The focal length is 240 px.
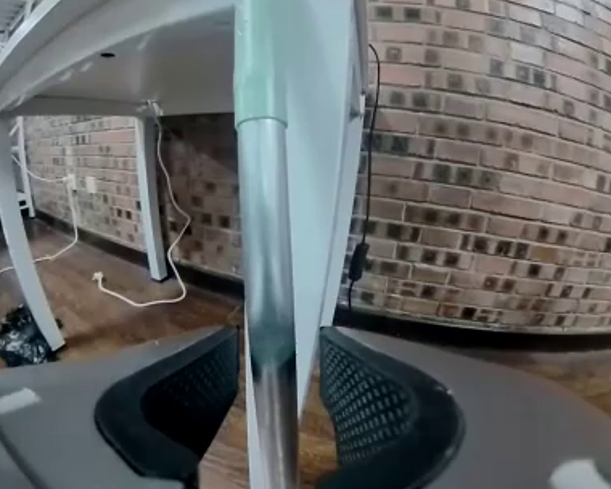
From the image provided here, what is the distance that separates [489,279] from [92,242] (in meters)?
1.853

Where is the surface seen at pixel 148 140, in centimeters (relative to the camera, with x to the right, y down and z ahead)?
(-57.7, -37.3, 72.2)

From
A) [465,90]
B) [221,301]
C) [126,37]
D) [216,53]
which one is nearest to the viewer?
[126,37]

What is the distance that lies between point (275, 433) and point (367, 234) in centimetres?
64.5

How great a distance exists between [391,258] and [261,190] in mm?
690

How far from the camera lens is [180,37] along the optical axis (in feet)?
0.420

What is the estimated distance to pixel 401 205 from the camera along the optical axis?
65.8cm

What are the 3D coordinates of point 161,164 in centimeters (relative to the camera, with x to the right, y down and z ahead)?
(-55.6, -29.9, 79.6)

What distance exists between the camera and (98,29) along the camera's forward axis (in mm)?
105

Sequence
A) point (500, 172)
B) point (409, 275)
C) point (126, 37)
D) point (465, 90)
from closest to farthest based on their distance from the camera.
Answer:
point (126, 37) < point (465, 90) < point (500, 172) < point (409, 275)

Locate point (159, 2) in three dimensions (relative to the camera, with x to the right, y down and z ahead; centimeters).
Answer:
(-9.2, -15.6, 9.2)

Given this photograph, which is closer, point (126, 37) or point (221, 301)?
point (126, 37)

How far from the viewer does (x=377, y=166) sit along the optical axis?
2.079ft

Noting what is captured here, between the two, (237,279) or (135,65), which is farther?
(237,279)

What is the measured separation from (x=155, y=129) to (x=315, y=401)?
3.398ft

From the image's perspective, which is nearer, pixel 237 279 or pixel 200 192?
pixel 200 192

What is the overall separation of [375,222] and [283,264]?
2.079 ft

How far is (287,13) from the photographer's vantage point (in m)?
0.084

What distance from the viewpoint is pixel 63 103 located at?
1.176 ft

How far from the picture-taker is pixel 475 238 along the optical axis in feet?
2.101

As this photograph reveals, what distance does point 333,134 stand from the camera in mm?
104

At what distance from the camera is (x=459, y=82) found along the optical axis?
49.7 cm

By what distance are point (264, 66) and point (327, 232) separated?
0.085 meters
